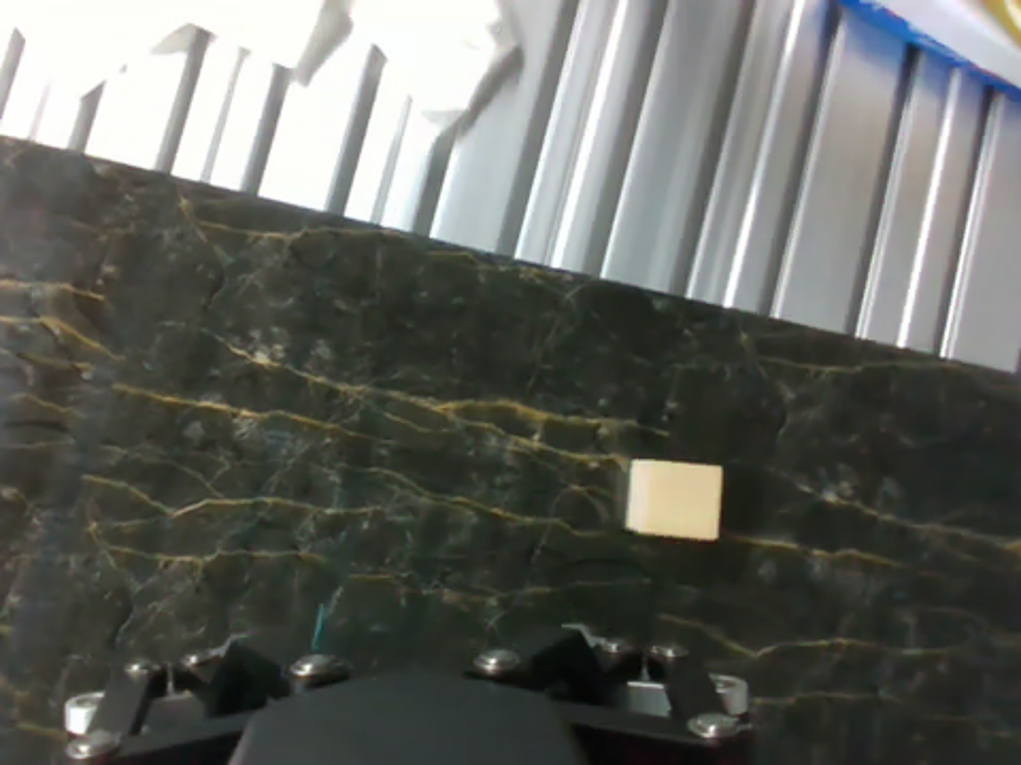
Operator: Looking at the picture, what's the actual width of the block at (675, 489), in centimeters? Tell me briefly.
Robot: Somewhere near 3.9 centimetres.
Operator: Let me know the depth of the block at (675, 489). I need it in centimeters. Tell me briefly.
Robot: Close to 39.8 centimetres.
